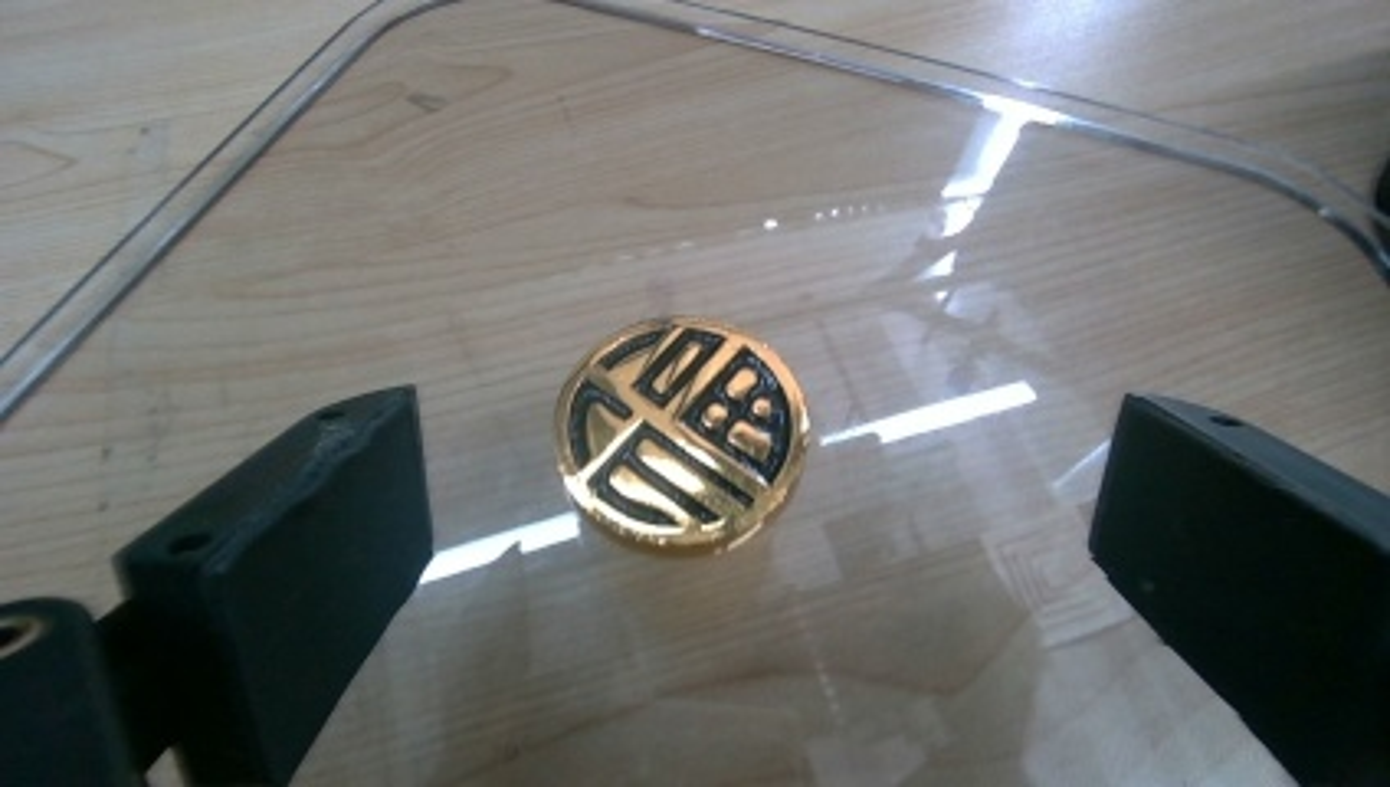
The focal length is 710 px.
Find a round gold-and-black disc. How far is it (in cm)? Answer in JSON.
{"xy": [683, 427], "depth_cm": 9.5}
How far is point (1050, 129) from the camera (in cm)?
16.7
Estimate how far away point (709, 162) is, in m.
0.161
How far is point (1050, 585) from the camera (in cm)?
11.5
